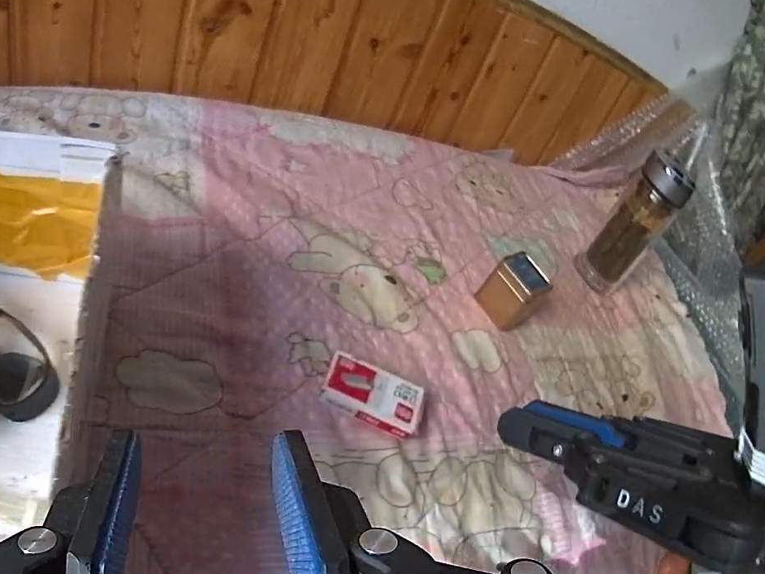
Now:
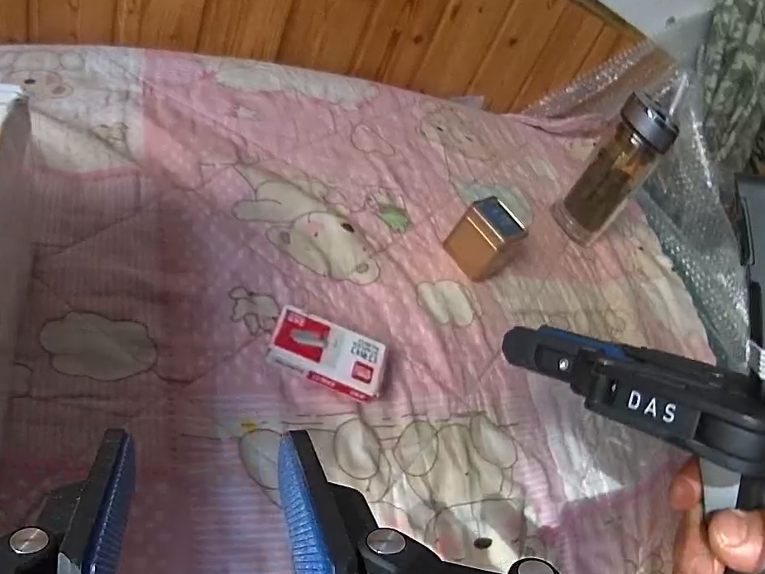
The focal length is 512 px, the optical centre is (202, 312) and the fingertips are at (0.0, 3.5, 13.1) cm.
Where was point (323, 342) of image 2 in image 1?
[370, 385]
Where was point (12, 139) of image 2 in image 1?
[111, 194]
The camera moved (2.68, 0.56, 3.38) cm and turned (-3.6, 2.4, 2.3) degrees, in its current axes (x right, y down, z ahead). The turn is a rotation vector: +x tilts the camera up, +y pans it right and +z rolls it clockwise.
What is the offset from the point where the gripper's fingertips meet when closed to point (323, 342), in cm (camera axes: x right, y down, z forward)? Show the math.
In image 1: (370, 385)
Lens distortion: too large to triangulate
Depth by eye ≈ 29.5 cm
Right of the camera = (x - centre x) × depth / focal length = (323 - 202) × 29.5 / 512 = 7.0 cm
Down from the camera = (y - centre y) × depth / focal length = (342 - 312) × 29.5 / 512 = 1.7 cm
Offset = (right, down, depth) - fingertips = (7.0, 1.7, 29.5) - (0.0, 3.5, 13.1) = (7.0, -1.8, 16.4) cm
Is that point where the fingertips would close? no
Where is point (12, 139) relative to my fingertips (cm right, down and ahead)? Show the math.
In image 1: (111, 194)
Lens distortion: too large to triangulate
Depth by eye ≈ 21.0 cm
Right of the camera ≈ -8.5 cm
Down from the camera ≈ -7.8 cm
Offset = (right, down, depth) - fingertips = (-8.5, -7.8, 21.0) - (0.0, 3.5, 13.1) = (-8.5, -11.3, 7.9) cm
Is that point where the fingertips would close? no
